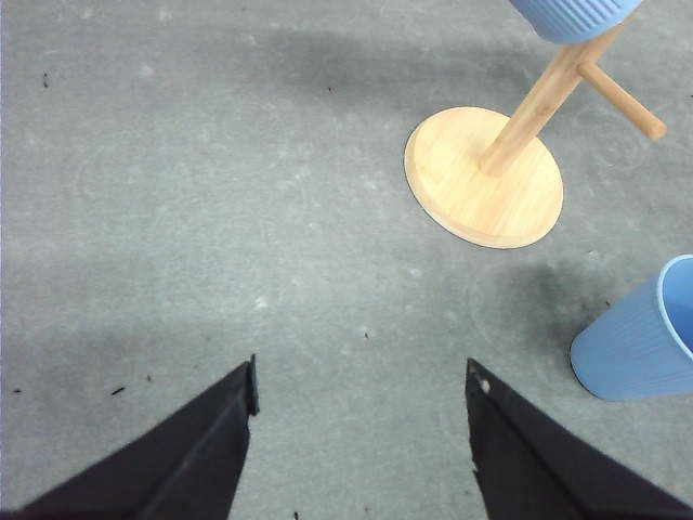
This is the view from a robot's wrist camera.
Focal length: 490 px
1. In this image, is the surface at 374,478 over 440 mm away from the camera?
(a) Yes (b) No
b
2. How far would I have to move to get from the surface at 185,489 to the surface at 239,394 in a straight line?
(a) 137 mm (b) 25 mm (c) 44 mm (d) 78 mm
b
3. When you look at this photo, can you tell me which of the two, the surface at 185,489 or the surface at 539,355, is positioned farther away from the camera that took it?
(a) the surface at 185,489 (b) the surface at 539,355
b
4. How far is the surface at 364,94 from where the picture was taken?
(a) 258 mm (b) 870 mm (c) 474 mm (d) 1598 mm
c
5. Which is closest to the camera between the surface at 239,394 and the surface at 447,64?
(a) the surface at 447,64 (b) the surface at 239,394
b
